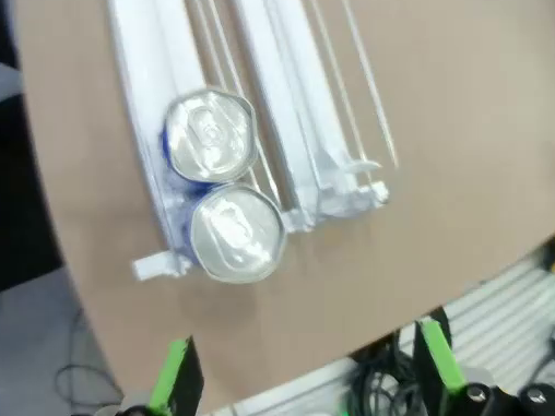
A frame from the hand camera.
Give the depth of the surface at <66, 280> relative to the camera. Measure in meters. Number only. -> 1.083
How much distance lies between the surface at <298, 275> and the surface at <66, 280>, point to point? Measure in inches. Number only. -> 38.9
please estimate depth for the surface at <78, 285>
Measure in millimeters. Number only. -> 309
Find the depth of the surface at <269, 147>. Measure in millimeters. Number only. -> 360
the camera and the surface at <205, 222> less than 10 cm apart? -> Nope
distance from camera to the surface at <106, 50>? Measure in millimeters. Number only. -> 318
